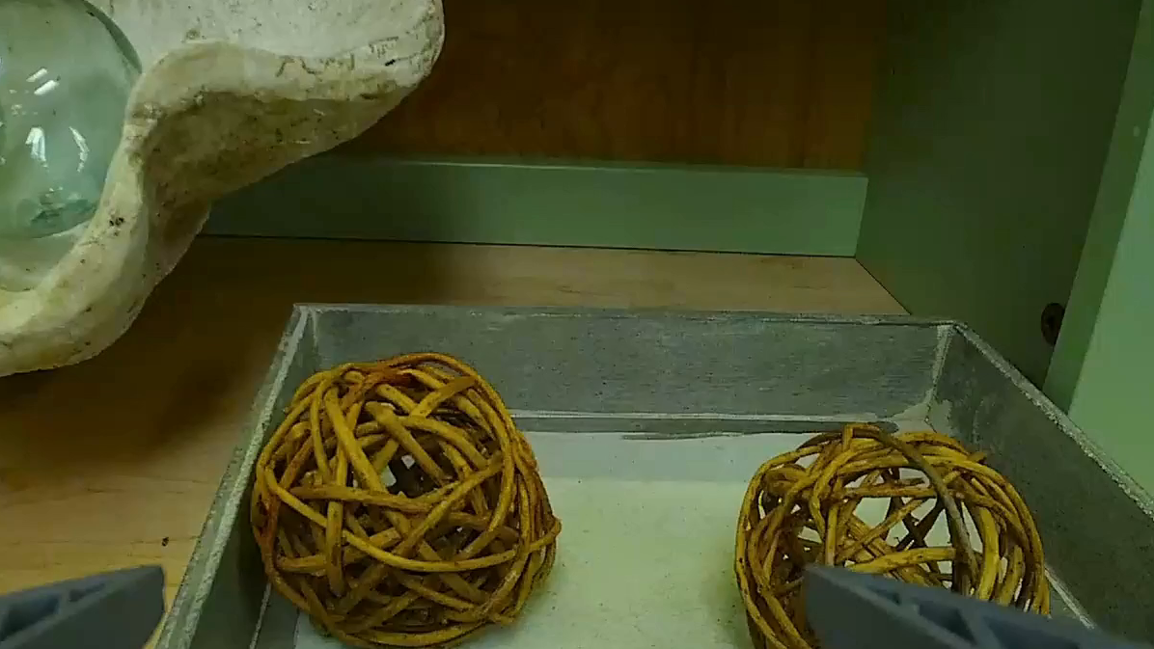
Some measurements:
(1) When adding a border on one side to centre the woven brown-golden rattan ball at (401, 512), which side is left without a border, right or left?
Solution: Right
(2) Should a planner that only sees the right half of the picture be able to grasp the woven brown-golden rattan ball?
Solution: No
